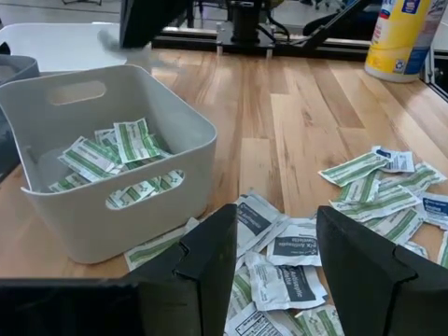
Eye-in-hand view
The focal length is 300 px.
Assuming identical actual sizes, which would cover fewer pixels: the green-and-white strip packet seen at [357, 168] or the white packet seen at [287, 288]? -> The green-and-white strip packet
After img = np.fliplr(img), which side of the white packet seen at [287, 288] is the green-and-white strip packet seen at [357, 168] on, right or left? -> Left
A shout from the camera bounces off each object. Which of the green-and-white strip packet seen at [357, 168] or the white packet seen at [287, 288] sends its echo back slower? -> The green-and-white strip packet
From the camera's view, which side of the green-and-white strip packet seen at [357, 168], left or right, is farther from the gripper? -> Right
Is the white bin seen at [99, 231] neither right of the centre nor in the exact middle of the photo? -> Yes
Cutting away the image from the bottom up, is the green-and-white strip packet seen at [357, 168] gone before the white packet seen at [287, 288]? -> No
